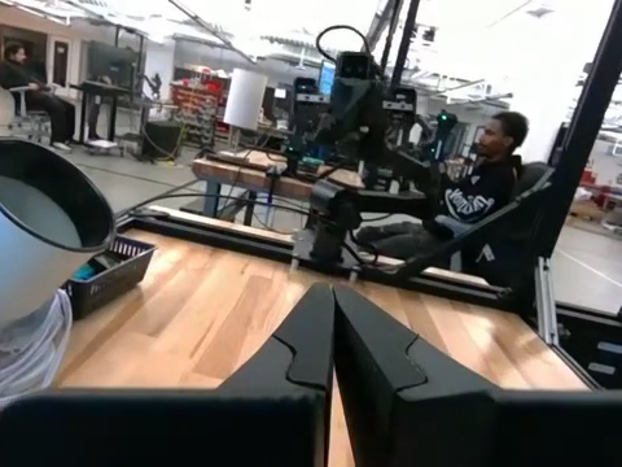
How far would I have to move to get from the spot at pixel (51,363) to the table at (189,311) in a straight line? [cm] Just about 18.5 centimetres.
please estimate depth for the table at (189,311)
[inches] It's 20.9 inches away.
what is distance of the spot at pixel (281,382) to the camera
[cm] Looks like 6.1 centimetres.
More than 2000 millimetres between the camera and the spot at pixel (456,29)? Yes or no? Yes.
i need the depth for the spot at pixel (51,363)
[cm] About 36.3 centimetres.
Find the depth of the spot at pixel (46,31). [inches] Close to 165.4 inches.
